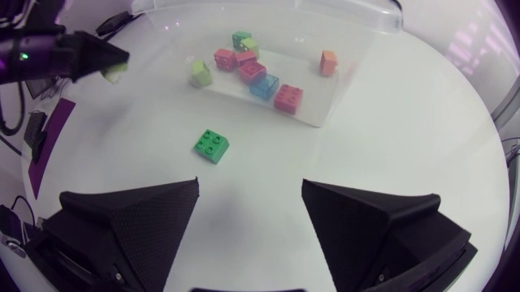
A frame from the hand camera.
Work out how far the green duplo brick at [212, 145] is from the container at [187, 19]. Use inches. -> Somewhere around 5.9 in.
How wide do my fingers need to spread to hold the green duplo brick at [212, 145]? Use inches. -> 1.4 in, roughly.
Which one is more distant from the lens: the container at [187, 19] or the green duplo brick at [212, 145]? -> The green duplo brick, by depth.
